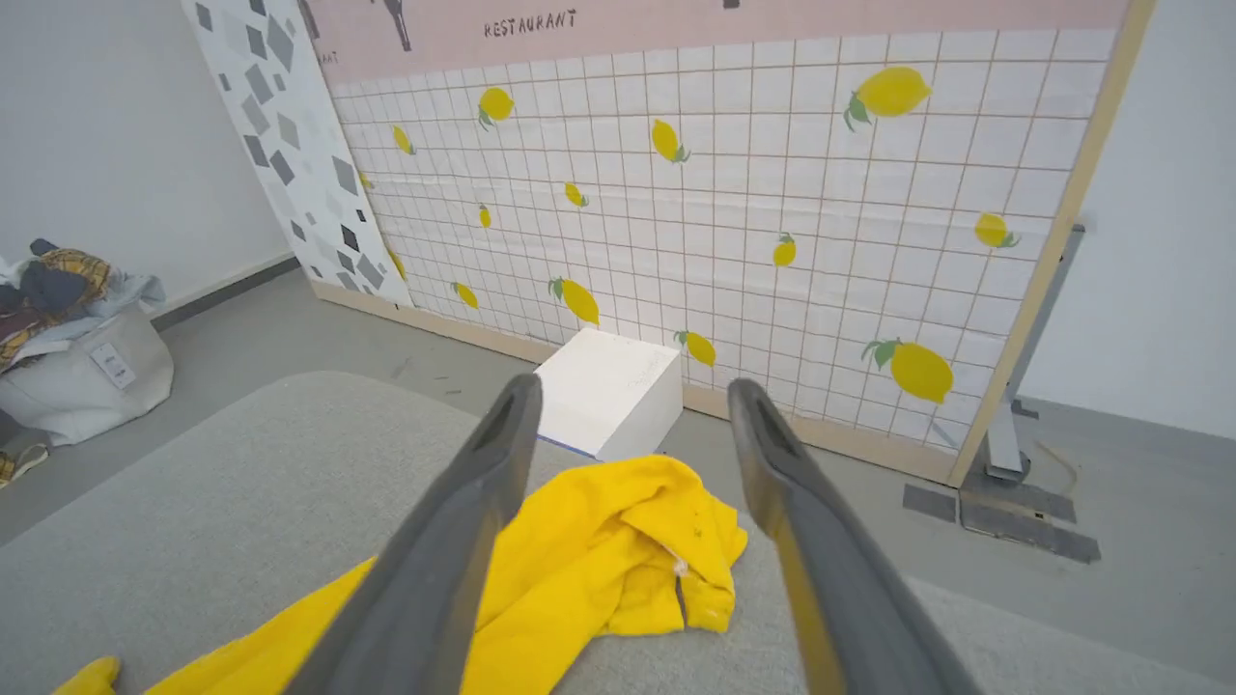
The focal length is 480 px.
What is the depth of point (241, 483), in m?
0.388
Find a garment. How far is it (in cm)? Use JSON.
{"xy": [620, 532], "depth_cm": 29.7}
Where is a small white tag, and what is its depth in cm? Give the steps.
Location: (104, 355)
Edges: (98, 347), (128, 384)
Size in the image = sqrt((128 - 98)**2 + (384 - 347)**2) = 48 px
True size ~ 10.9 cm
Depth = focal length * true size / size in the image = 480 * 10.9 / 48 = 109.0 cm
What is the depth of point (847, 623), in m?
0.060
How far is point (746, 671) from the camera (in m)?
0.239
